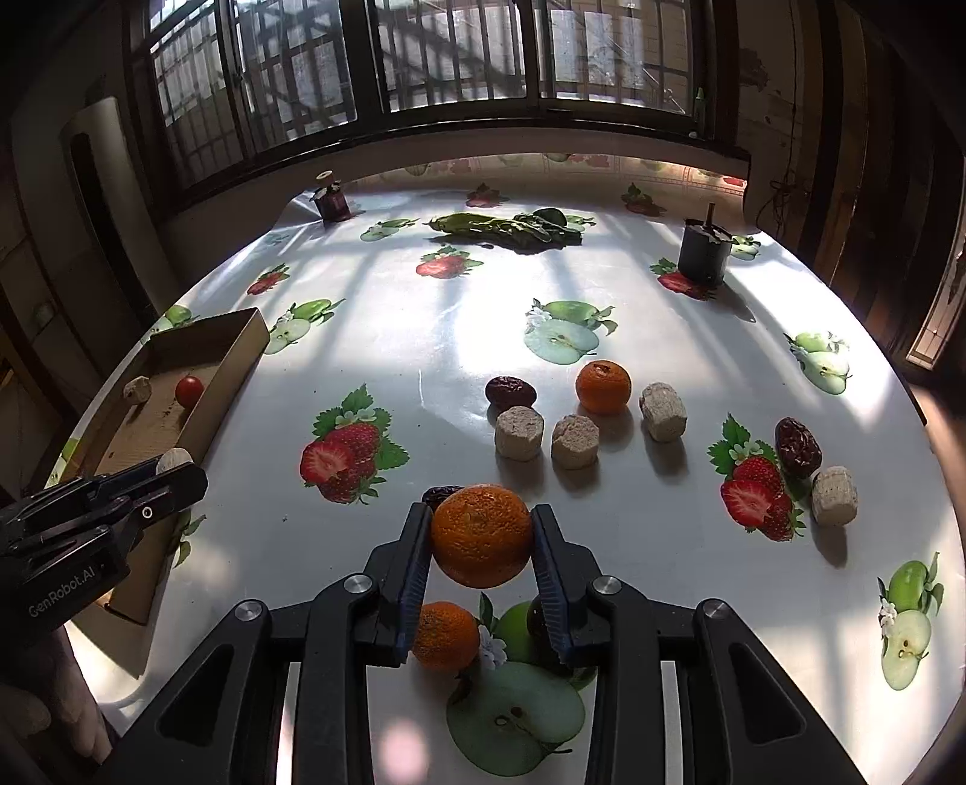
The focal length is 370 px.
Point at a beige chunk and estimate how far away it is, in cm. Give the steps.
Location: (518, 437)
Edge pixels: (515, 459), (522, 406)
Size in pixels = √((522 - 515)² + (459 - 406)²) = 53 px
Physical size ≈ 3.0 cm
Depth = focal length × physical size / size in pixels = 370 × 3.0 / 53 = 20.9 cm
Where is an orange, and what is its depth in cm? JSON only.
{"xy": [481, 532], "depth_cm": 10.4}
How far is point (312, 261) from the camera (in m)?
0.452
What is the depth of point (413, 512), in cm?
11.1
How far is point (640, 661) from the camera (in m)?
0.053
